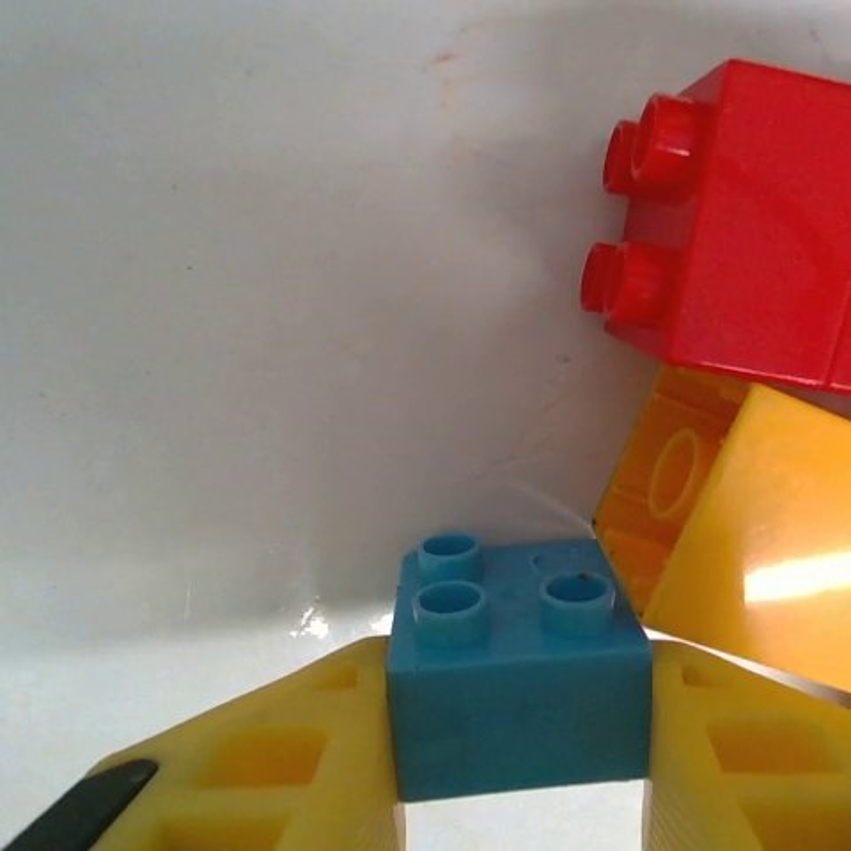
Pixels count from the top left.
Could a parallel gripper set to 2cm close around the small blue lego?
No

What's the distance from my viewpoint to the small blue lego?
Maybe 8.1cm.

